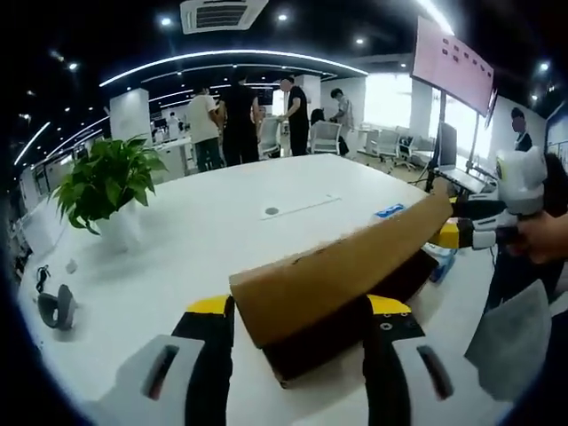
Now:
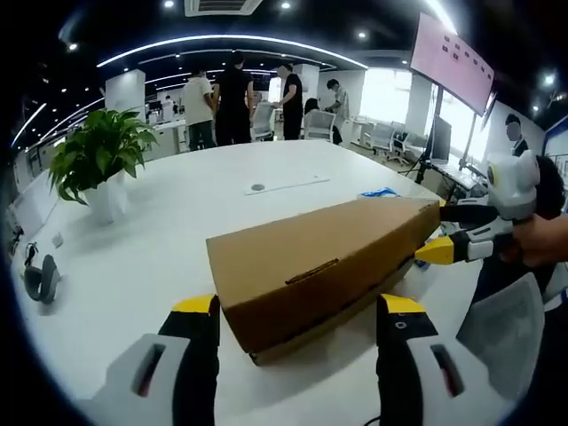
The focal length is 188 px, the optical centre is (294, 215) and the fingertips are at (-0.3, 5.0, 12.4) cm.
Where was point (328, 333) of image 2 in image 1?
[343, 351]
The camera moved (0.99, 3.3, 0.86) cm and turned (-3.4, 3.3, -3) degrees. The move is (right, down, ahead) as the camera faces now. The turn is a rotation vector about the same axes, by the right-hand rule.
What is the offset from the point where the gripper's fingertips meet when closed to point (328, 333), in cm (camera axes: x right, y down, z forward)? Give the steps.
In image 1: (343, 351)
Lens distortion: too large to triangulate
Depth by eye ≈ 21.6 cm
Right of the camera ≈ 4.6 cm
Down from the camera ≈ 15.9 cm
Offset = (right, down, depth) - fingertips = (4.6, 15.9, 21.6) - (-0.3, 5.0, 12.4) = (4.9, 10.9, 9.2) cm
If I closed now, would that point be between the fingertips? no
